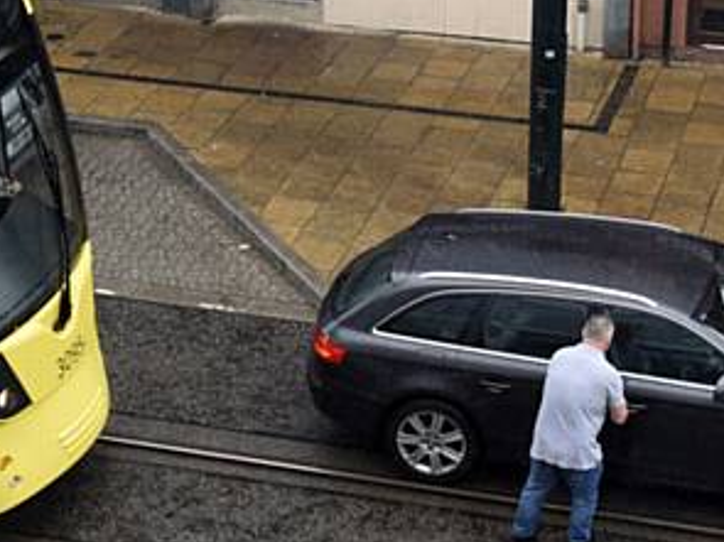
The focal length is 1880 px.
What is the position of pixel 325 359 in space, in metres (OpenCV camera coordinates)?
(-0.20, 0.48, 10.14)

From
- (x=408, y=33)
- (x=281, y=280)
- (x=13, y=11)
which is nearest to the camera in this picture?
(x=13, y=11)

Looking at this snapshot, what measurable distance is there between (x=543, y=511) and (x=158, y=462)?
214cm

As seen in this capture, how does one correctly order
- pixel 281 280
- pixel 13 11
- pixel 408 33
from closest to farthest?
pixel 13 11
pixel 281 280
pixel 408 33

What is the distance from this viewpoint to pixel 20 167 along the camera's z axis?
9.23m

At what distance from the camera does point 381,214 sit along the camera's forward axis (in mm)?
13240

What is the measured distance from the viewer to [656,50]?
620 inches

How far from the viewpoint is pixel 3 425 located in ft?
29.9

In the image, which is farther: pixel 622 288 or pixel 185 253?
pixel 185 253

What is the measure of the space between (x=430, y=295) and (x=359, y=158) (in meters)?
4.32

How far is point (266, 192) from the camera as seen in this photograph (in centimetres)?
1356

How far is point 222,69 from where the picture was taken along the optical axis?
15.8m

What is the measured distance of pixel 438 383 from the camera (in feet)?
32.5

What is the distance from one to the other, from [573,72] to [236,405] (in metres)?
5.84

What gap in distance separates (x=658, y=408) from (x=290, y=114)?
6018mm

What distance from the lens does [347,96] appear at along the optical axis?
15214 millimetres

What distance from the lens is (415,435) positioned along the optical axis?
1012cm

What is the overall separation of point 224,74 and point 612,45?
3266mm

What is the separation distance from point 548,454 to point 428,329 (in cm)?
107

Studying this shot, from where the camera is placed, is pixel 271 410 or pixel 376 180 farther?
pixel 376 180

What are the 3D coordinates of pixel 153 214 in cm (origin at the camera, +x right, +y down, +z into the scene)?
(-148, -40, 1329)

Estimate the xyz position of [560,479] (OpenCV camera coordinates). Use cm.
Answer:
(105, 110, 993)
